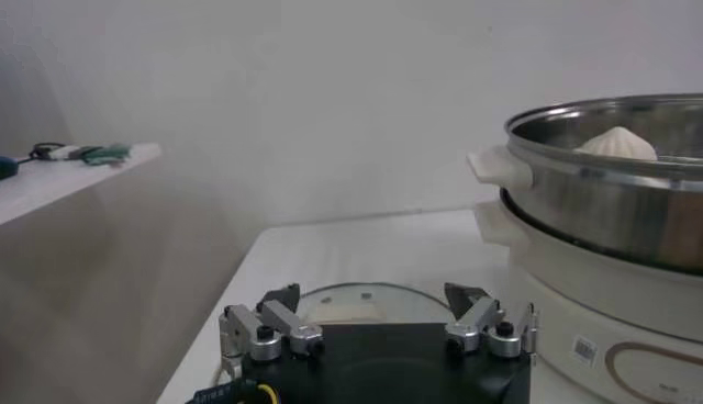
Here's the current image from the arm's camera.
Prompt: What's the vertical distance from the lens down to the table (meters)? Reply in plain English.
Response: The camera is at 0.299 metres.

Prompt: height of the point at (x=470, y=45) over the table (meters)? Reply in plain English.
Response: It's 0.295 metres up.

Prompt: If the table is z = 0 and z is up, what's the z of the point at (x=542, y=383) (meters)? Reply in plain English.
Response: It's 0.000 metres up.

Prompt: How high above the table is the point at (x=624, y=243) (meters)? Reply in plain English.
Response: Its height is 0.159 metres.

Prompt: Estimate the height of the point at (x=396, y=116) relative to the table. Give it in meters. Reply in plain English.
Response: It's 0.191 metres up.

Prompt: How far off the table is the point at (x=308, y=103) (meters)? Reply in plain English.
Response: It's 0.234 metres up.

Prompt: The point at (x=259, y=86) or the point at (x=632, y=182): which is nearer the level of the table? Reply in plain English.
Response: The point at (x=632, y=182) is lower.

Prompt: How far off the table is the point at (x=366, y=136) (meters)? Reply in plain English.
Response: It's 0.162 metres up.

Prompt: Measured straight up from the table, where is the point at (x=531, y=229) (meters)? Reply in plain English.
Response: Its height is 0.143 metres.

